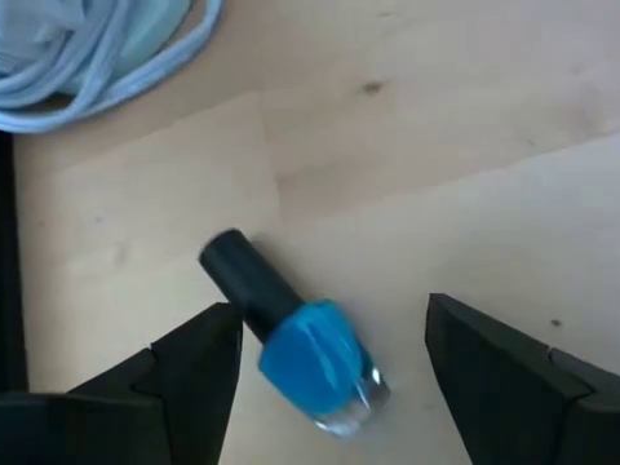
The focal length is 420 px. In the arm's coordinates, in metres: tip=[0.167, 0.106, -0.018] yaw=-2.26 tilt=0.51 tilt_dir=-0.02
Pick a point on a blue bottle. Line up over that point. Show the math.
Blue bottle: pixel (313, 362)
Spot straight below the gripper: (335, 309)
Gap right in the picture ≈ -0.001 m
Gap up in the picture ≈ -0.010 m
Picture right, in the arm's axes = (cos(yaw), sin(yaw)) = (cos(-2.26), sin(-2.26)) = (-0.636, -0.772)
Picture up, in the arm's axes = (-sin(yaw), cos(yaw)) = (0.772, -0.636)
Move = gap right × picture right + gap up × picture up = -0.001 × (-0.636, -0.772) + (-0.010) × (0.772, -0.636) = (-0.007, 0.007) m
Target = tip + move = (0.167, 0.106) + (-0.007, 0.007) = (0.160, 0.113) m
Distance to move = √((-0.007)² + 0.007²) = 0.010 m
Lined up already (within 0.02 m)? 0.010 < 0.02, so yes
